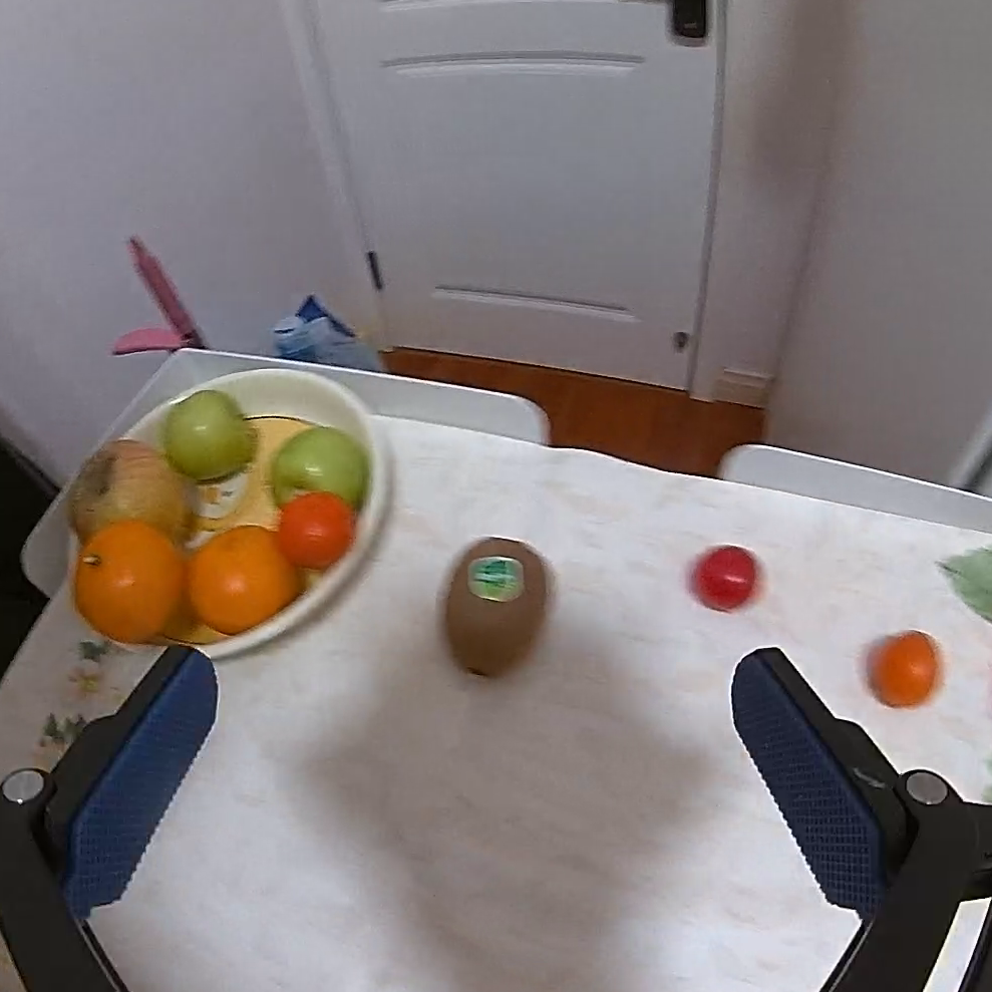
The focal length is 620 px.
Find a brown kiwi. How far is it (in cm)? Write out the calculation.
Pixel: (497, 606)
Endpoints: (475, 674), (514, 539)
Size in pixels = √((514 - 475)² + (674 - 539)²) = 141 px
True size ≈ 6.3 cm
Depth = focal length × true size / size in pixels = 620 × 6.3 / 141 = 27.7 cm
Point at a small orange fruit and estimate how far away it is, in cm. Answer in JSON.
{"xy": [907, 668], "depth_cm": 21.4}
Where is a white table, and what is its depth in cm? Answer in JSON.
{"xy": [817, 467], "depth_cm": 28.2}
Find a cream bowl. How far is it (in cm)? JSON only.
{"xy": [373, 510], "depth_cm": 29.9}
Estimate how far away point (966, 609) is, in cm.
24.7
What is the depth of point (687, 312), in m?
1.20
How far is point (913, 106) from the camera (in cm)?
39.4
